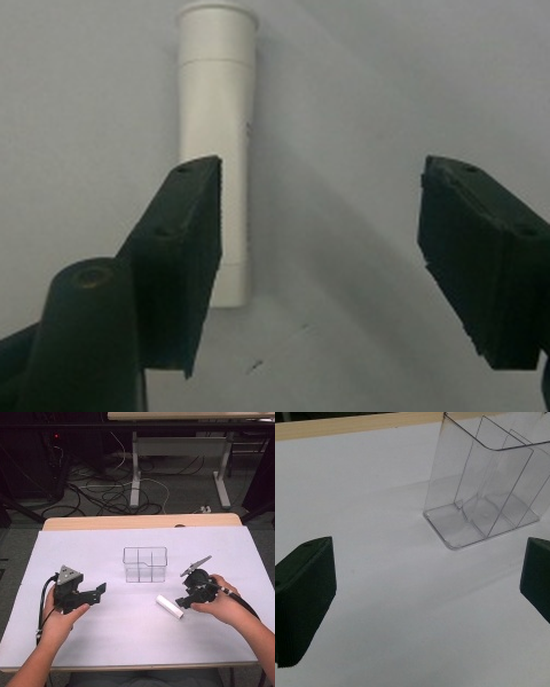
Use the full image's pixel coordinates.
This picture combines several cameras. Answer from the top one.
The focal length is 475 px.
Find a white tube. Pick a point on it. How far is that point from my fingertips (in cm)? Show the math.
Where the fingertips would meet: at (315, 201), depth ≈ 11.2 cm
White tube: at (217, 138), depth ≈ 14.2 cm
Forward = object depth - fingertip depth = 14.2 - 11.2 = 3.0 cm
Right of the fingertips ≈ -2.7 cm
Down from the fingertips ≈ -1.7 cm
Total distance = √(forward² + right² + down²) = √(3.0² + (-2.7)² + (-1.7)²) = 4.4 cm
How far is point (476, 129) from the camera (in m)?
0.156
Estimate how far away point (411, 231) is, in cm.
15.2
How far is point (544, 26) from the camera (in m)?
0.161
